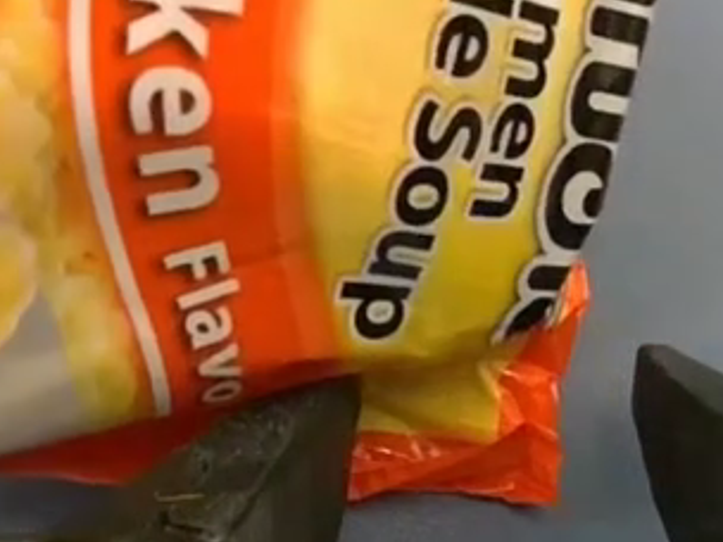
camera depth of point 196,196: 7.4 cm
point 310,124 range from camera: 7.3 cm
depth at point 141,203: 7.3 cm
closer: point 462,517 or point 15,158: point 15,158
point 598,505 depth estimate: 10.6 cm
